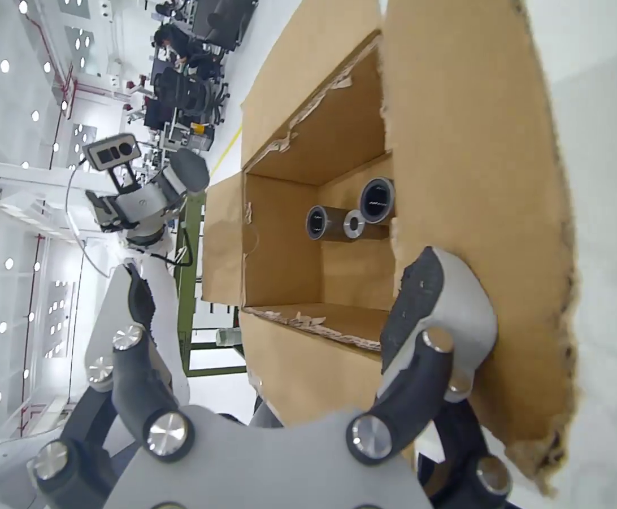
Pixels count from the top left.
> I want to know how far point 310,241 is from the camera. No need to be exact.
Roughly 0.5m.
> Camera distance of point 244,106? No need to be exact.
Roughly 0.4m.
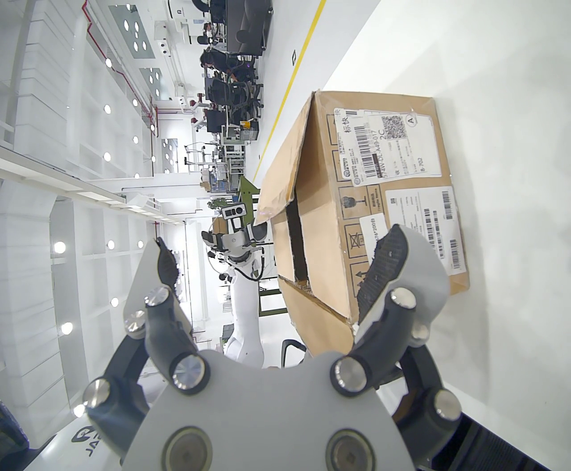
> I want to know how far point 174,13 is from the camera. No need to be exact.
Roughly 3.0m.
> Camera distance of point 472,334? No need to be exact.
Roughly 0.2m.
